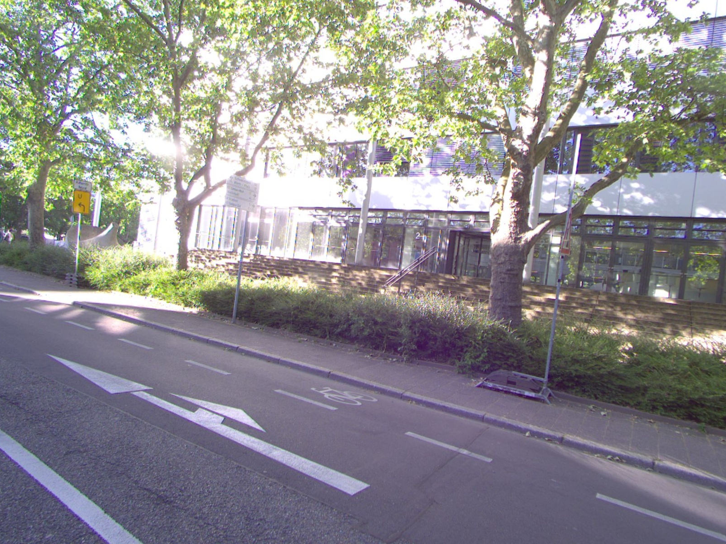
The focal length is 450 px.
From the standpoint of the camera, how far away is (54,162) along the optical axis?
65.7 feet

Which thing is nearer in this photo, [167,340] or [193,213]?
[167,340]

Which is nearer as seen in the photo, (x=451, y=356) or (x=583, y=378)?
(x=583, y=378)

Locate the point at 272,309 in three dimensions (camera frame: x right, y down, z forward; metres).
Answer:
(-2.21, 0.89, 11.03)

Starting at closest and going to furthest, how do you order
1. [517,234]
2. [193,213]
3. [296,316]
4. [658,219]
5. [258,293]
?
[517,234], [296,316], [258,293], [193,213], [658,219]

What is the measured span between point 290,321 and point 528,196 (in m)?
5.88

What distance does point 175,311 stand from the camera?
40.9 feet

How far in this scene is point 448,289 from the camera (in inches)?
662

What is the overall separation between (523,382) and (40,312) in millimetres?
10180

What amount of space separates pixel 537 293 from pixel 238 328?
1013 cm

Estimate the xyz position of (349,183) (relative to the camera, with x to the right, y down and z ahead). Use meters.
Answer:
(-0.38, -2.44, 12.95)

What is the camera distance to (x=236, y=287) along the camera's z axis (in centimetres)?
1255

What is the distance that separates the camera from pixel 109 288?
583 inches

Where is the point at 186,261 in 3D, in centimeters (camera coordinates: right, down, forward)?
(-553, -31, 1414)

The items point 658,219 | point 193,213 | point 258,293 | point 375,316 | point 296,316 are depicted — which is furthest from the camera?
point 658,219

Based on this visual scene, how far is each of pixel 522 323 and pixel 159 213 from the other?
26.4m

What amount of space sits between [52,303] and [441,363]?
1028 centimetres

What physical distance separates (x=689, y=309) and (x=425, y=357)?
32.0 feet

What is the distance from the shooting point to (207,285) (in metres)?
12.8

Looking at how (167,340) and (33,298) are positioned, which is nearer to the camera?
(167,340)

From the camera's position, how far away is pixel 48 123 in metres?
16.6

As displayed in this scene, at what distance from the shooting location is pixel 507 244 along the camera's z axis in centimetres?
862

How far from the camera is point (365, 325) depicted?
9.40 m
